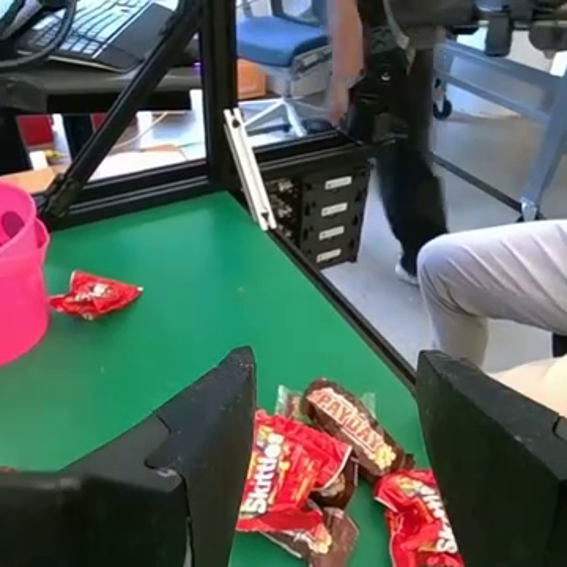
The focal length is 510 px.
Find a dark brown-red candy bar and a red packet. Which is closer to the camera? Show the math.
Dark brown-red candy bar: at (337, 411), depth ≈ 37.1 cm
Red packet: at (100, 296), depth ≈ 48.5 cm
Compare the depths: 37.1 < 48.5
Closer: dark brown-red candy bar
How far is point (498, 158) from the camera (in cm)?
257.9
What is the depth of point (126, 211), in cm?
63.0
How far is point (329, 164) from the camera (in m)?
0.733
